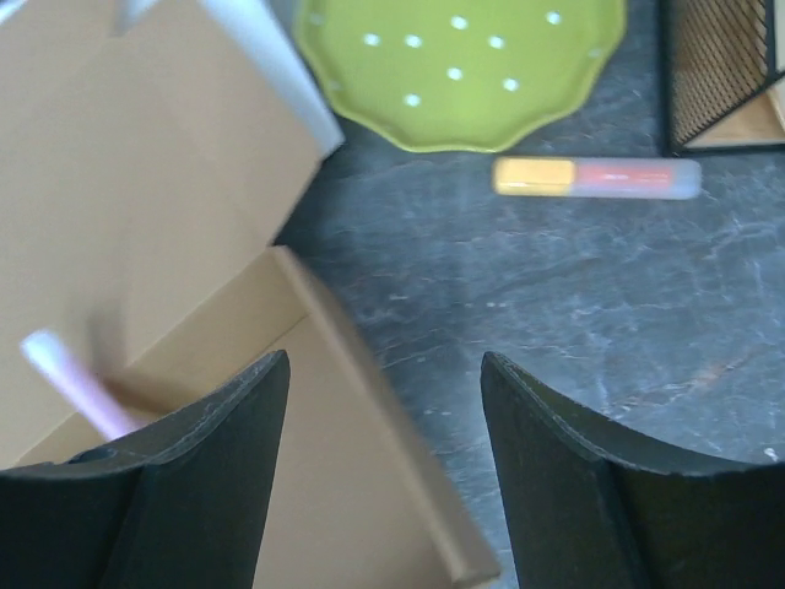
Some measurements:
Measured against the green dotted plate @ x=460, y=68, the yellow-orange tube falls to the right in the image.
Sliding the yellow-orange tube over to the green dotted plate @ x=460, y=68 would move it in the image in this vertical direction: up.
